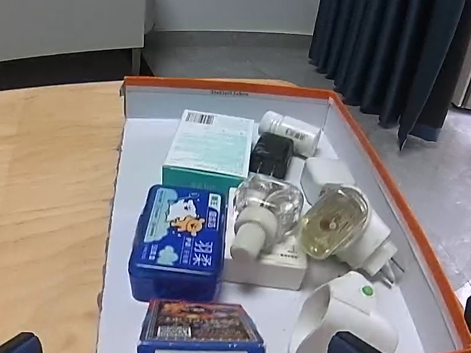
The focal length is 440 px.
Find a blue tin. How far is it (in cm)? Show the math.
Position in the image: (176, 257)
Endpoints: (133, 241), (223, 250)
Span in the image = √((223 − 133)² + (250 − 241)²) = 90 px
True span ≈ 5.8 cm
Depth = focal length × true span ÷ span in the image = 440 × 5.8 ÷ 90 = 28.4 cm
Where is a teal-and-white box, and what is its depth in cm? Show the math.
Position in the image: (209, 152)
Endpoints: (171, 145), (249, 159)
Span in the image = √((249 − 171)² + (159 − 145)²) = 79 px
True span ≈ 6.7 cm
Depth = focal length × true span ÷ span in the image = 440 × 6.7 ÷ 79 = 37.3 cm
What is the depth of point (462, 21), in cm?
93.0
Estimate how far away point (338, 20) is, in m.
1.400
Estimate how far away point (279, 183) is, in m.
0.302
